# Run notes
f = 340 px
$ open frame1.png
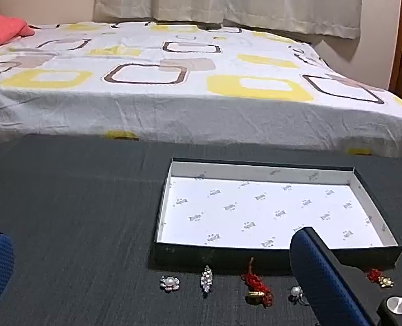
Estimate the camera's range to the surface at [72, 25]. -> 74.3 inches.
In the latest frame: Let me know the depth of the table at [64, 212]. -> 18.3 inches.
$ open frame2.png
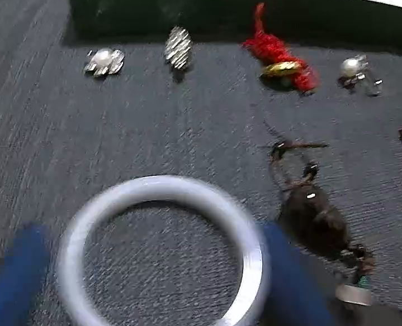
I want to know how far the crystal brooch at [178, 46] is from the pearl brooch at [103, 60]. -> 1.6 inches.
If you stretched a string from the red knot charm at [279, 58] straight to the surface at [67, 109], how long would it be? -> 4.6 inches.
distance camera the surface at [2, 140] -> 5.5 inches.
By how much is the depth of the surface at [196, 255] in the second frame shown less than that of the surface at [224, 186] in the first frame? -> 17.1 inches.
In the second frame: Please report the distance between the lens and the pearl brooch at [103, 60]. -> 6.8 inches.
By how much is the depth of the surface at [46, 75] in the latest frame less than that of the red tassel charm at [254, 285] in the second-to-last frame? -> 7.8 inches.
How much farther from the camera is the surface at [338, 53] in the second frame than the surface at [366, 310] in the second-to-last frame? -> 5.4 inches.
